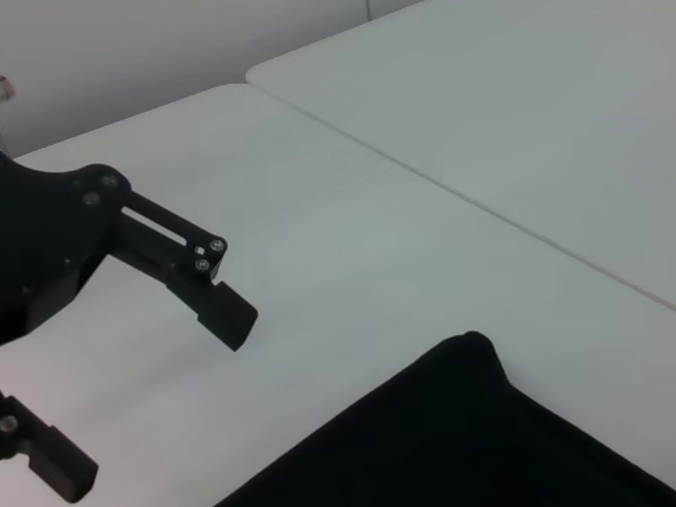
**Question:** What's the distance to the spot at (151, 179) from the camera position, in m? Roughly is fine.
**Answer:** 0.66 meters

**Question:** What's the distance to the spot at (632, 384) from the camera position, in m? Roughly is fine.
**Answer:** 0.40 meters

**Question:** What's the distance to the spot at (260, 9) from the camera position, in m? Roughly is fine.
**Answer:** 0.84 meters

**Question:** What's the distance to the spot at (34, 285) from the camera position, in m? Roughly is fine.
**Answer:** 0.26 meters

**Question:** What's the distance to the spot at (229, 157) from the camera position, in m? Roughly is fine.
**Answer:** 0.67 meters

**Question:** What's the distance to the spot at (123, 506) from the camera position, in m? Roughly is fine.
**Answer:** 0.39 meters

